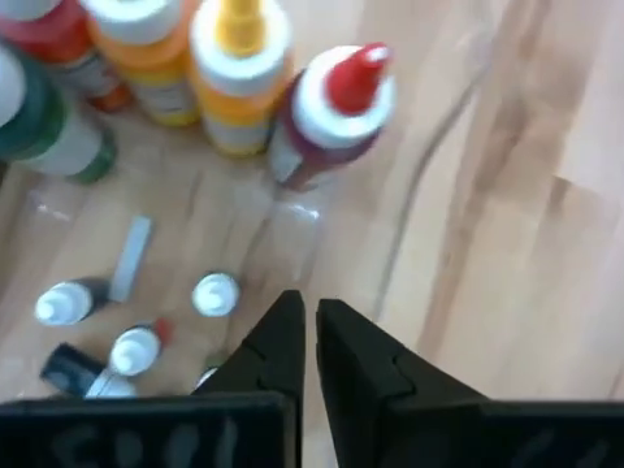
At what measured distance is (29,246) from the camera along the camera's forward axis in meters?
0.196

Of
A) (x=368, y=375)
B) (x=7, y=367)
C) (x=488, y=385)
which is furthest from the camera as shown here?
(x=488, y=385)

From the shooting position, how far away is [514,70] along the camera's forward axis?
241 mm

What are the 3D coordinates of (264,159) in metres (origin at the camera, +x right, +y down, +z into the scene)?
(-0.025, -0.038, 0.217)

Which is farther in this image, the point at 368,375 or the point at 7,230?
the point at 7,230

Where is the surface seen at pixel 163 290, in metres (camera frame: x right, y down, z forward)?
(-0.076, 0.029, 0.207)

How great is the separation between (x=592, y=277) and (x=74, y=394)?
277mm

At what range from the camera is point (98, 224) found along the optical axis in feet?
0.663

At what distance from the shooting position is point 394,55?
22.9 centimetres

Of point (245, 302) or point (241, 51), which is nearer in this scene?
point (241, 51)

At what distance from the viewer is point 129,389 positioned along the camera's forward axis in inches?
7.48

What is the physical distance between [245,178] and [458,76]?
5.07 inches

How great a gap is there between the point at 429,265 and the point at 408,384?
0.174 metres

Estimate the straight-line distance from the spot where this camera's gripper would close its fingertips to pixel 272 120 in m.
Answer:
0.090

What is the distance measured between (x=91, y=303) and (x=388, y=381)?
0.164m

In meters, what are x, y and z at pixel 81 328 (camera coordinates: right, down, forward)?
(-0.116, 0.047, 0.200)

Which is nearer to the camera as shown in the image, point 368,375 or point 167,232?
point 368,375

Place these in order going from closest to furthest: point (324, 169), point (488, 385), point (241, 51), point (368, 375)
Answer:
point (368, 375), point (241, 51), point (324, 169), point (488, 385)

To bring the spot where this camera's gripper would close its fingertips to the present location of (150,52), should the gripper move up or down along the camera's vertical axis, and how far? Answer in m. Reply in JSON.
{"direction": "up", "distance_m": 0.080}

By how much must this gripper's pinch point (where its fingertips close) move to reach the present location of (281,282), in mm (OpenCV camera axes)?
(-17, 5, 108)

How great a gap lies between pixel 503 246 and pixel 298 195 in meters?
0.116

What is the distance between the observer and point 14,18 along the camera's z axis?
127 mm

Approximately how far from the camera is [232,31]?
119mm

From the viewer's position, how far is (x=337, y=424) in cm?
8.3

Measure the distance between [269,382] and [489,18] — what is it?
24.8cm

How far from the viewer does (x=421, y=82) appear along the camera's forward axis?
23.2 cm

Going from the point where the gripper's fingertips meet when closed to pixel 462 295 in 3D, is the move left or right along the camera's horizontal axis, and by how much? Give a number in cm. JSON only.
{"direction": "right", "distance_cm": 8.0}
